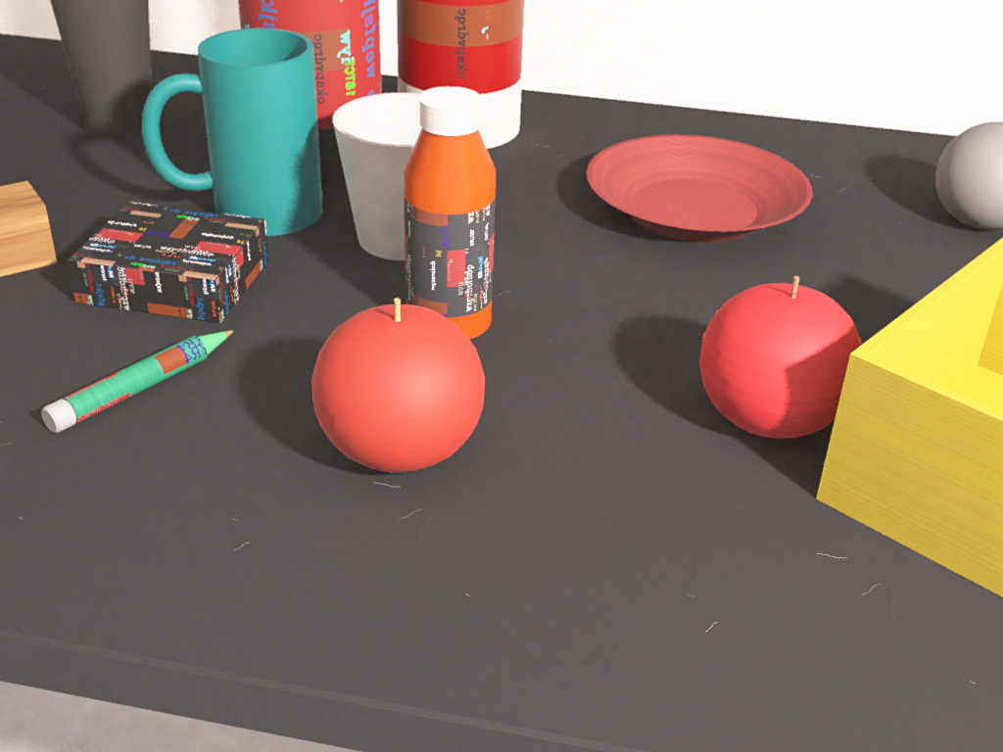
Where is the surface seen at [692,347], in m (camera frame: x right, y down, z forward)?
(0.102, -0.015, 0.633)

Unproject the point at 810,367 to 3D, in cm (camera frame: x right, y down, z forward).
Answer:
(13.6, -0.4, 52.5)

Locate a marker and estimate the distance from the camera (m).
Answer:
[129,381], 0.571 m

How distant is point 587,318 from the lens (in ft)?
2.14

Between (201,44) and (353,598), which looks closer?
(353,598)

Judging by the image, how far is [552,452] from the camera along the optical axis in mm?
554

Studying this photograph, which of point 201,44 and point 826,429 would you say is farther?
point 201,44

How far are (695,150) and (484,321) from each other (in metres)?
0.25

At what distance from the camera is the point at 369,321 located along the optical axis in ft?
1.68

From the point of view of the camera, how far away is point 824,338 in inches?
20.78

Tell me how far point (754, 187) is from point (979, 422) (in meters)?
0.35

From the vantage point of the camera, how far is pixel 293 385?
1.941ft

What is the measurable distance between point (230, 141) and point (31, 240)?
0.12 meters

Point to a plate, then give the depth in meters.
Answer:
(698, 186), 0.788 meters

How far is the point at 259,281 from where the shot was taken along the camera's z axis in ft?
2.21

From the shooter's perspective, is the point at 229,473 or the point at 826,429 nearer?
the point at 229,473

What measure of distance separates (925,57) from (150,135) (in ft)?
2.21

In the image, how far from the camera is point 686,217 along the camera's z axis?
74.9 cm

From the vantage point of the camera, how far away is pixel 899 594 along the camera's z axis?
1.587ft
